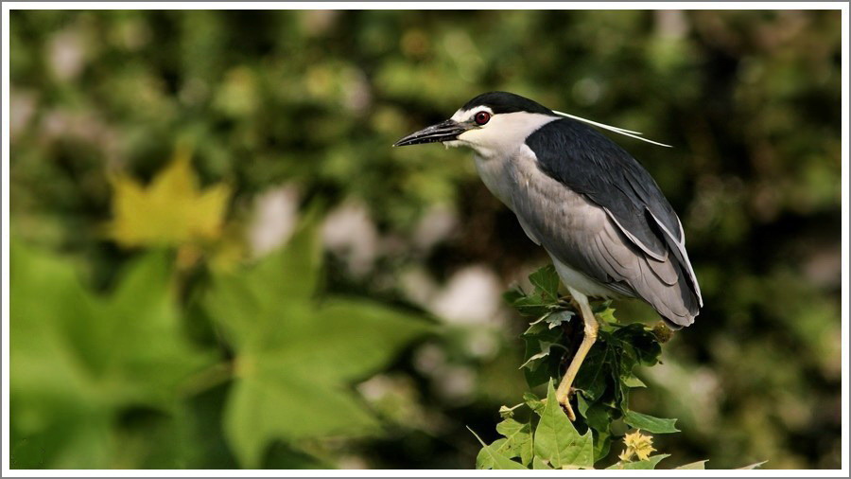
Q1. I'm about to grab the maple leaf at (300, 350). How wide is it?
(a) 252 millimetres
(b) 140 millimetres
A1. b

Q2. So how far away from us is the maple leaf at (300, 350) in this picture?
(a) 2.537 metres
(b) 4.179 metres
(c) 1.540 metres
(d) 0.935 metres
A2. d

